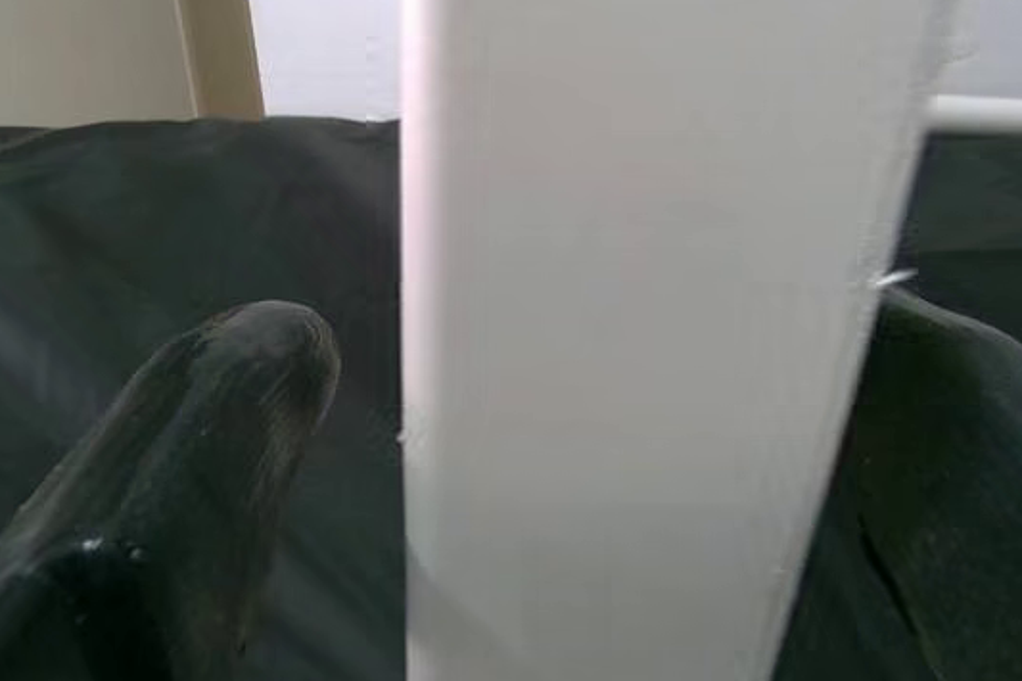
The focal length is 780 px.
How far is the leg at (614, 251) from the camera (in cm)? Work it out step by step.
Real size ~ 4.1 cm
Opposite edges: (403, 251), (892, 251)
Size in the image = 892 - 403 = 489 px
Depth = focal length * real size / size in the image = 780 * 4.1 / 489 = 6.5 cm
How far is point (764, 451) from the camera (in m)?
0.07
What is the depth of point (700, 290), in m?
0.07
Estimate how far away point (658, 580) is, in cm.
7.8
